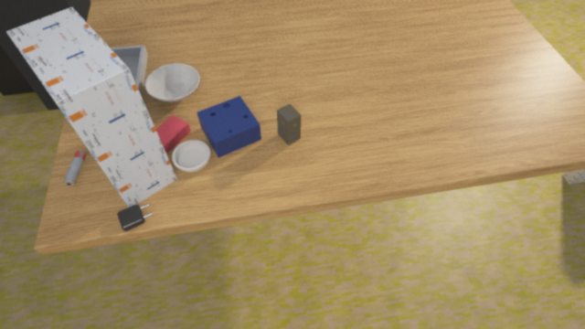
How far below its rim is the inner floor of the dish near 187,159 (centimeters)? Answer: 1.4cm
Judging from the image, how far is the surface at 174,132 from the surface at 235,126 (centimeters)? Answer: 11.8cm
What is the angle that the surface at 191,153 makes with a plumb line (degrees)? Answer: 89 degrees
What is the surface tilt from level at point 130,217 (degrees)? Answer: 0 degrees
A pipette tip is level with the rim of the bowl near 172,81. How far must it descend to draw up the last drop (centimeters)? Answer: 2.8cm
